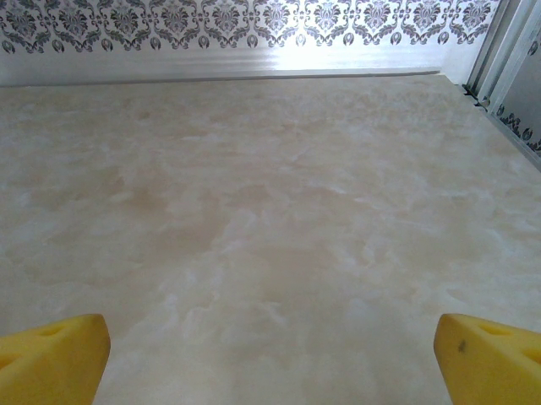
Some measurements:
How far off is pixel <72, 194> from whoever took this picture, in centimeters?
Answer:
Depth: 27.3 centimeters.
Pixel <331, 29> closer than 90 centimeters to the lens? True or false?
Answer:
True
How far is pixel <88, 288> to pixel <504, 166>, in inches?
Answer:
approx 13.6 inches
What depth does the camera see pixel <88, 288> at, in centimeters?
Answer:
About 21.0 centimeters.
